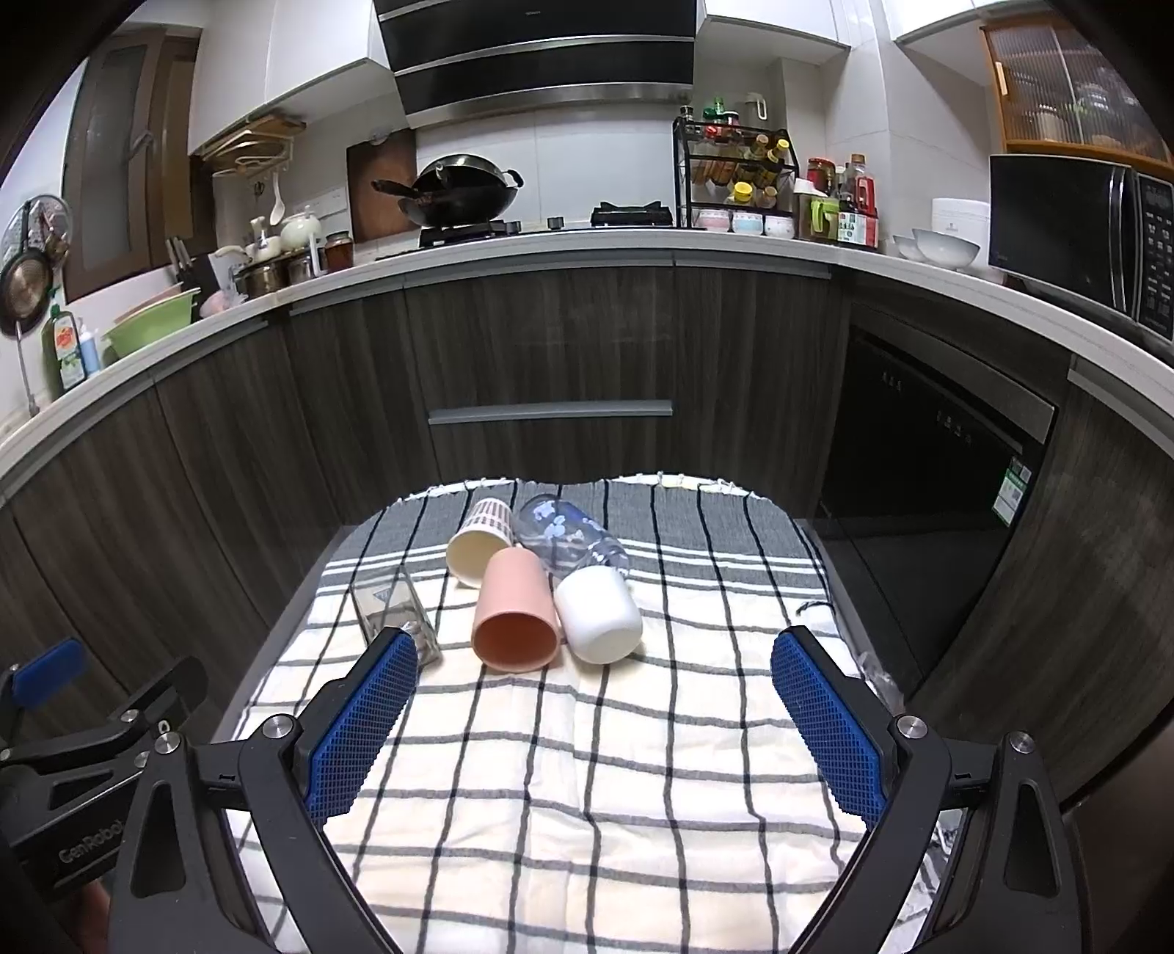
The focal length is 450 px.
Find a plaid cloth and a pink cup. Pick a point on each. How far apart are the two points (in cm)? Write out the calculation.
Plaid cloth: at (642, 803), depth ≈ 26.9 cm
Pink cup: at (507, 641), depth ≈ 38.6 cm
Gap across the image ≈ 14.3 cm
Depth gap = 38.6 - 26.9 = 11.7 cm
Total distance = √(gap across the image² + depth gap²) = √(14.3² + 11.7²) = 18.5 cm
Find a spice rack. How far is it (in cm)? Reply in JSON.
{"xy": [695, 150], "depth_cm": 96.5}
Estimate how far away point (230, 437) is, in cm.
76.2
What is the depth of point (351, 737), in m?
0.072
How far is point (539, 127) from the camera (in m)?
1.067
